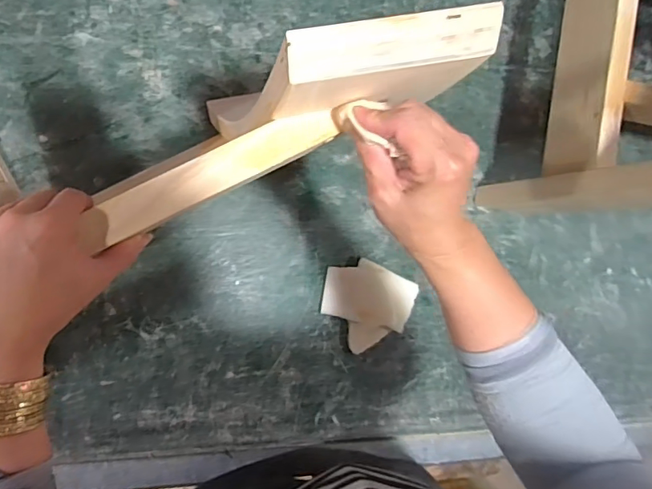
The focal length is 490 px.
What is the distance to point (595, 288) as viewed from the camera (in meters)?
0.87

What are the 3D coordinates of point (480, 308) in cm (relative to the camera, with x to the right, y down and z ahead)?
(10.6, 4.5, 36.7)

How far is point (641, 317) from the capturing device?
89.2cm

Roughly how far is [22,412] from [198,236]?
0.40 meters

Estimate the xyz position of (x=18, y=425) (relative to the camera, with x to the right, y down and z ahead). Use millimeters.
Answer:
(-184, 109, 267)

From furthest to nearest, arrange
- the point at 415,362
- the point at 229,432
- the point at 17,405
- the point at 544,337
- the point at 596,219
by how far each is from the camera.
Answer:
the point at 596,219, the point at 415,362, the point at 229,432, the point at 544,337, the point at 17,405

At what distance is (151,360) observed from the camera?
63.1cm

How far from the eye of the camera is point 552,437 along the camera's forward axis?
0.37 meters

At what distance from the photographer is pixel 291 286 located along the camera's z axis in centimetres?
69.8

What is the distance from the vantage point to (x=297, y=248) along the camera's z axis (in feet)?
2.30

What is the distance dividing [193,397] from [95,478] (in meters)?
0.17

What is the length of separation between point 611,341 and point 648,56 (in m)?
0.47

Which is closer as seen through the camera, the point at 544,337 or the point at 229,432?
the point at 544,337

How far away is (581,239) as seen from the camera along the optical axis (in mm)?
852

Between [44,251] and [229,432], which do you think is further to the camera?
[229,432]

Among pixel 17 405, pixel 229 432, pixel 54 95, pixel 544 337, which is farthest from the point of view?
pixel 229 432

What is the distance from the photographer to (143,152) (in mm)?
622

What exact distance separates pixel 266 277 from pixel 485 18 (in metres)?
0.45

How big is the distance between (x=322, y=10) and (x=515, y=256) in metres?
0.47

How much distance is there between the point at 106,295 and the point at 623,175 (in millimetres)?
621

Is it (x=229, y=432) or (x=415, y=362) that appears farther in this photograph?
(x=415, y=362)

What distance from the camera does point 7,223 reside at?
27.6cm

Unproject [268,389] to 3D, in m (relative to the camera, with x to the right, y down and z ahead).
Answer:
(-0.085, 0.207, 0.684)
